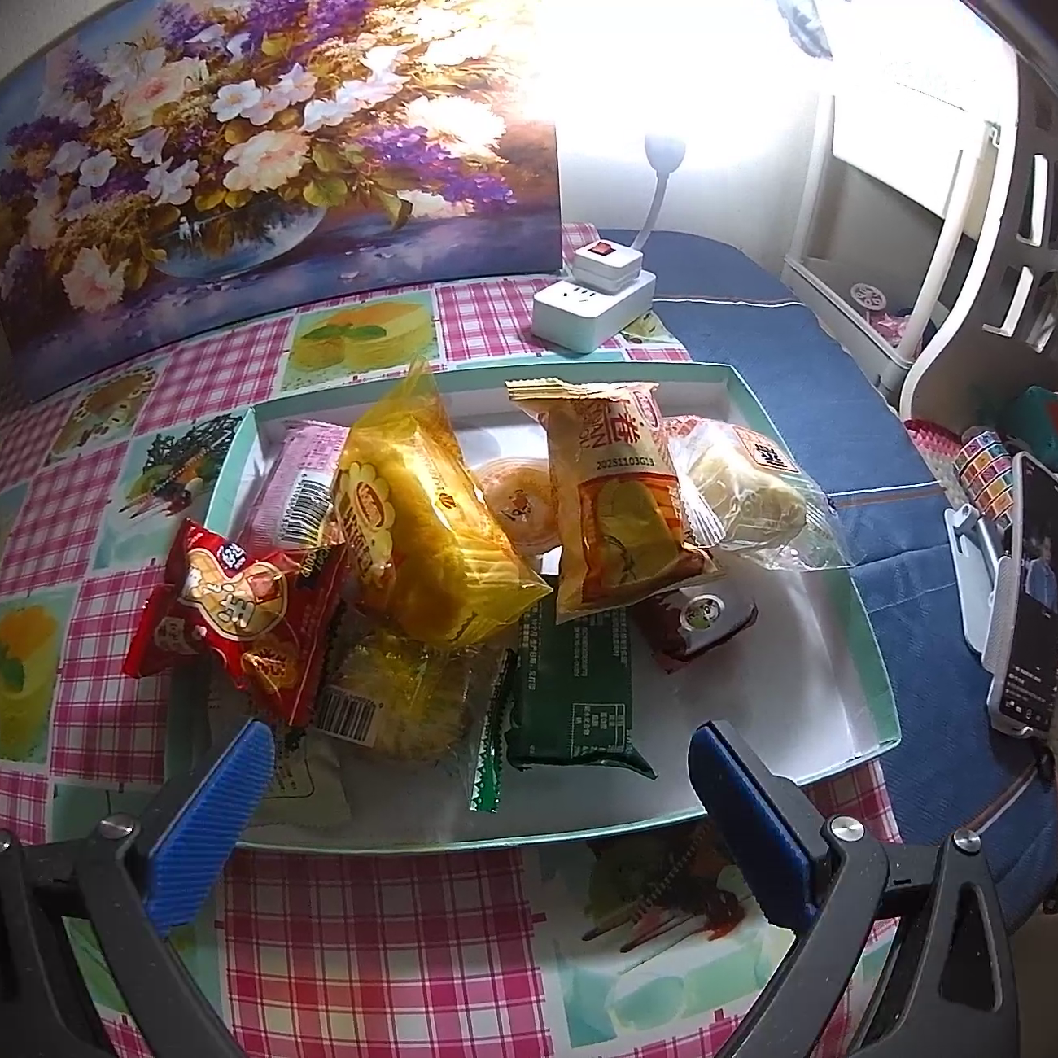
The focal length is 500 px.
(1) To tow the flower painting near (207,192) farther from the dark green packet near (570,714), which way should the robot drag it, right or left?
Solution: Left.
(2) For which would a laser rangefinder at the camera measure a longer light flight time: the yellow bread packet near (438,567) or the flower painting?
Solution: The flower painting.
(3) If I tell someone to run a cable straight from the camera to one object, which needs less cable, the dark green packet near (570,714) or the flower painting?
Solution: The dark green packet.
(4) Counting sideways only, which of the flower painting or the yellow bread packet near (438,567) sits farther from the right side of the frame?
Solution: The flower painting.
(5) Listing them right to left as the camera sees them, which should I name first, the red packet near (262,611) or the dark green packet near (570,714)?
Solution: The dark green packet.
